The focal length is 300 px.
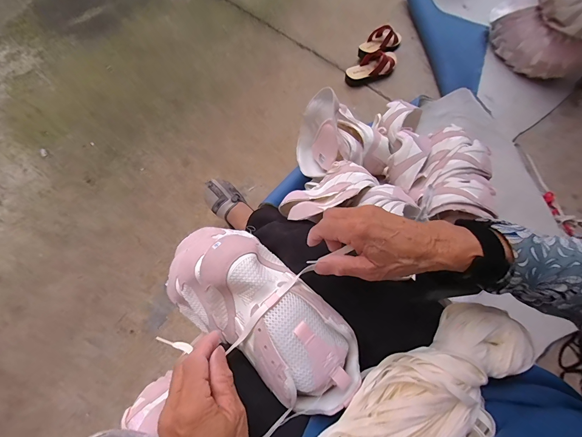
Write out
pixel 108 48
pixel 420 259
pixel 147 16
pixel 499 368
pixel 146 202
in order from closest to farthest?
pixel 420 259 < pixel 499 368 < pixel 146 202 < pixel 108 48 < pixel 147 16

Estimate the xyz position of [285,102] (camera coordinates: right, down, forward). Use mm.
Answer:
(-20, -429, 1106)

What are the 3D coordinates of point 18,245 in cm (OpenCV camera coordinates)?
(-73.9, 7.3, 81.5)

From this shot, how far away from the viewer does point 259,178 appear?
3.077ft

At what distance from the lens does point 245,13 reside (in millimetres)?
1340

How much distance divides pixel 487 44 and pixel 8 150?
189.1cm

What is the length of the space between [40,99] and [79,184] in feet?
1.409

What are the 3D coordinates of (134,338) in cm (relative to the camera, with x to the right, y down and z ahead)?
(-37.8, 28.8, 72.4)

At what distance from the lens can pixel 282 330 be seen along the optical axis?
12.54 inches

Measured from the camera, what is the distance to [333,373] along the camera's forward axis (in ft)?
1.043

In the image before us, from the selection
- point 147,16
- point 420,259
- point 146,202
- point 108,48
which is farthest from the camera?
point 147,16

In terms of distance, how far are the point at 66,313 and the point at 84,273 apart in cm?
10.3

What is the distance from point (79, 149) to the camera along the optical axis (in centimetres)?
96.0

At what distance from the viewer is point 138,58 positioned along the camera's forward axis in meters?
1.154

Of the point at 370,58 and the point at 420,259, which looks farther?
the point at 370,58

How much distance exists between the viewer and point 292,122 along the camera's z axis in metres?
1.051

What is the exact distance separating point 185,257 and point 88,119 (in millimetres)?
934

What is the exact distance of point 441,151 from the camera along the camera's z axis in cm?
67.2

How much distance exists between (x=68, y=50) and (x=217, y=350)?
1.435 meters

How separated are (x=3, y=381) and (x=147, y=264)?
386 mm

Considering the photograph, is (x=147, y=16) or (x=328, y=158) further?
(x=147, y=16)

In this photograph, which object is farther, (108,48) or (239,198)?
(108,48)

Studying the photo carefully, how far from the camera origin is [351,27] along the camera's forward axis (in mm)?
1433
